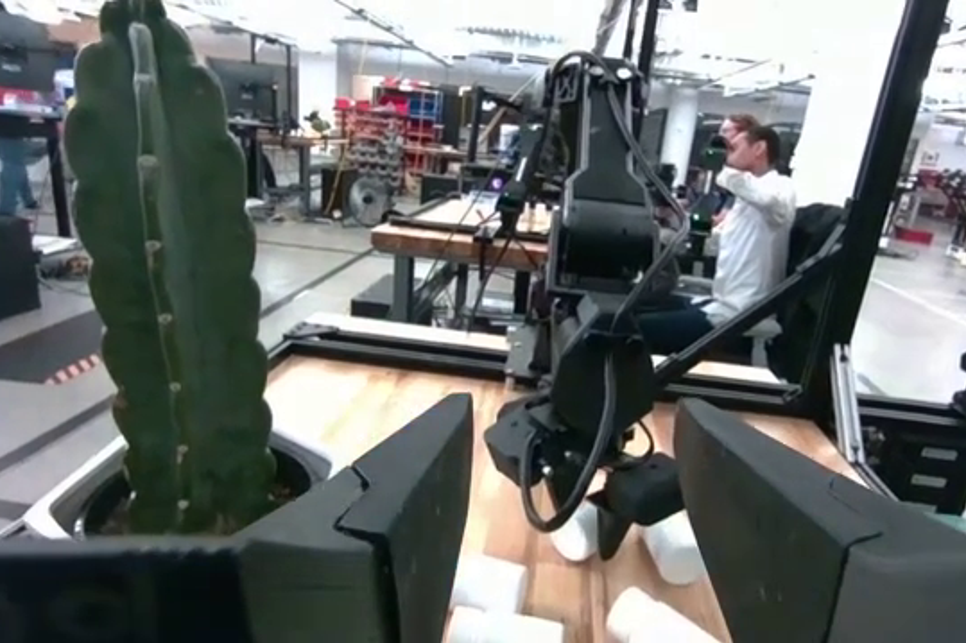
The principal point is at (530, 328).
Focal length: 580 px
Prompt: Give the position of the white bottle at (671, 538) in the camera frame (x forward, y left, z up), in mm.
Response: (459, -113, -167)

Prompt: from the fingertips to the cactus, what's the x, y, z offset in mm? axes are x forward, y left, z up.
Response: (126, 159, 60)

